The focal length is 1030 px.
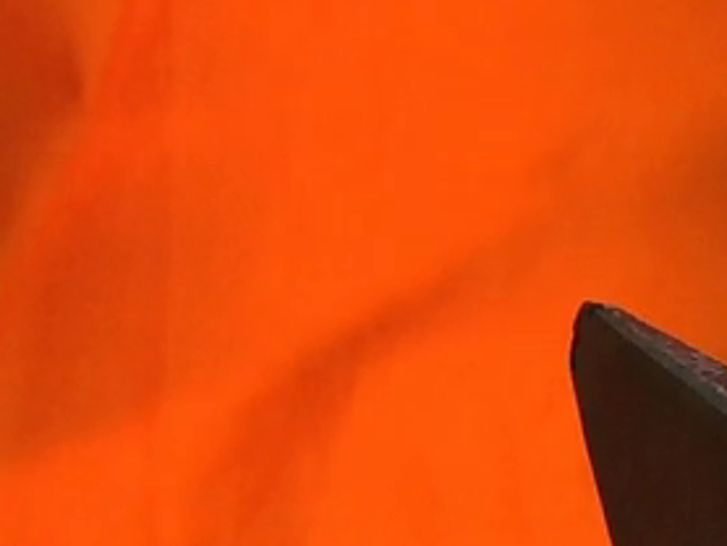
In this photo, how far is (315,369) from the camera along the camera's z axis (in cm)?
29.3

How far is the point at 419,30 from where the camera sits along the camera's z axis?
0.958 ft

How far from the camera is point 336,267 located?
0.292 metres

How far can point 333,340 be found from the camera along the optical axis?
0.294 metres

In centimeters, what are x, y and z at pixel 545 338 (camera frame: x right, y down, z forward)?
(5.5, 2.0, 32.0)

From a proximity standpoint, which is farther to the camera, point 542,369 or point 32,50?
point 542,369

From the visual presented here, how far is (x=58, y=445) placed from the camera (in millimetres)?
270

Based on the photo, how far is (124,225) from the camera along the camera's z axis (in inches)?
10.56

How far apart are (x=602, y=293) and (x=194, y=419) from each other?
0.132m

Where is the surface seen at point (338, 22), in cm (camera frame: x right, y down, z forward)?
(-0.7, -7.0, 28.2)

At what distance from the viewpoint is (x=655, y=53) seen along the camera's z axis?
0.322m

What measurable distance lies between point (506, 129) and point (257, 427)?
0.370 feet

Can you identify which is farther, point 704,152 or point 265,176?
point 704,152

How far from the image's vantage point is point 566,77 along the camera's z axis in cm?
31.1

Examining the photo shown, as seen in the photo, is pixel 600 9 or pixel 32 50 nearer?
pixel 32 50

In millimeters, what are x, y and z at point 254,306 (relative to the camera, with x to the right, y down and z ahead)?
(-30, 9, 284)

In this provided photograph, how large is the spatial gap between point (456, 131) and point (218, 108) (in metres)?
0.071

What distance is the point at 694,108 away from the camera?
1.081ft

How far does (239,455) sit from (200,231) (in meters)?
0.064

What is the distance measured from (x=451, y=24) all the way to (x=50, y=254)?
5.12 inches

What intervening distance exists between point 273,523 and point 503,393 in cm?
7.9
